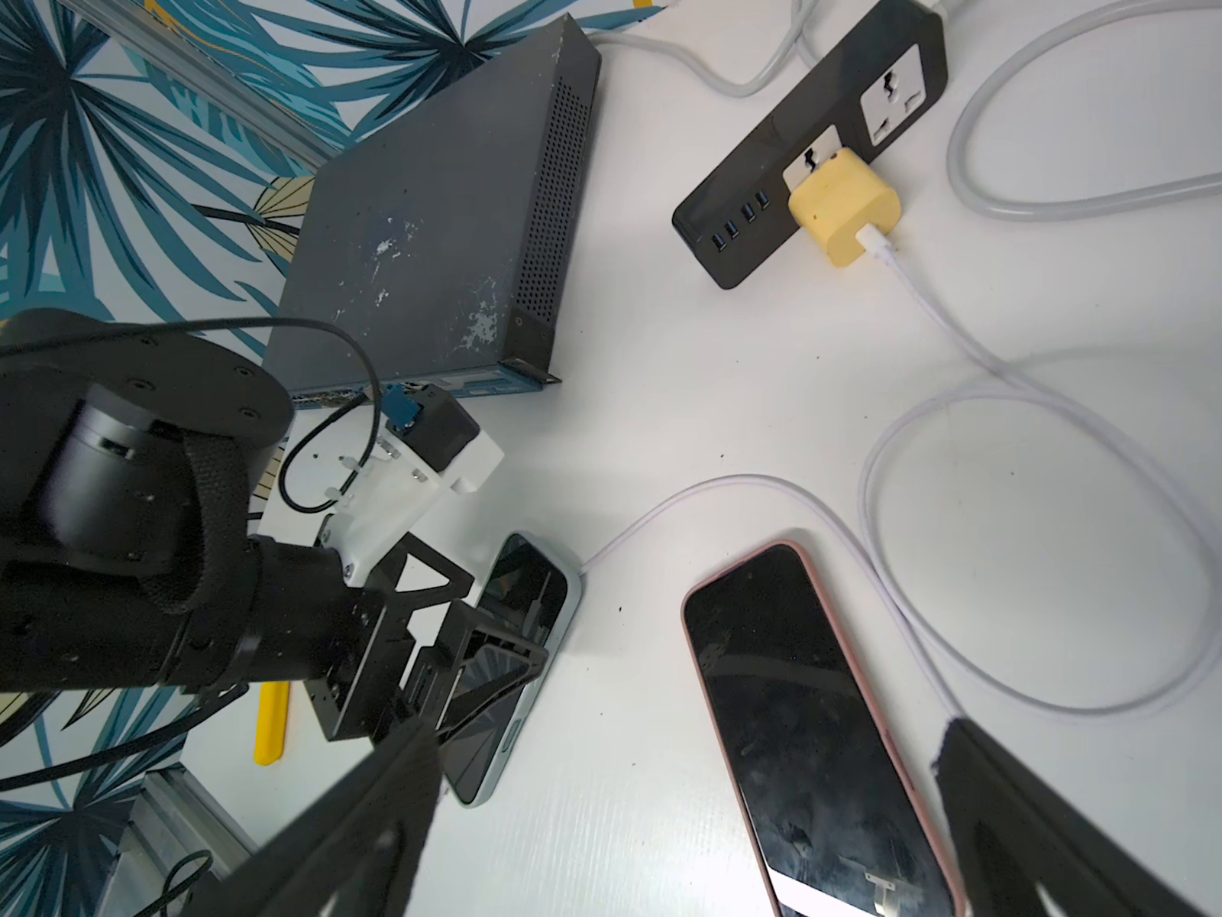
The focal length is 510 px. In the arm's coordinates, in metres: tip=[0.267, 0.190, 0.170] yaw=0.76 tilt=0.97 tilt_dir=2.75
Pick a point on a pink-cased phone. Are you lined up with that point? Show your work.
Pink-cased phone: pixel (923, 816)
Where the gripper would land if it went straight down: (872, 710)
Offset right in the picture ~ 0.014 m
Offset up in the picture ~ -0.034 m
Picture right, in the arm's axes = (cos(yaw), sin(yaw)) = (cos(0.76), sin(0.76)) = (0.725, 0.689)
Picture up, in the arm's axes = (-sin(yaw), cos(yaw)) = (-0.689, 0.725)
Move = offset right * picture right + offset up * picture up = 0.014 * (0.725, 0.689) + (-0.034) * (-0.689, 0.725) = (0.034, -0.015) m
New position = tip + move = (0.267, 0.190) + (0.034, -0.015) = (0.301, 0.175) m
Distance to move = sqrt(0.034**2 + (-0.015)**2) = 0.037 m
Lined up (within 0.02 m)? 0.037 >= 0.02, so no
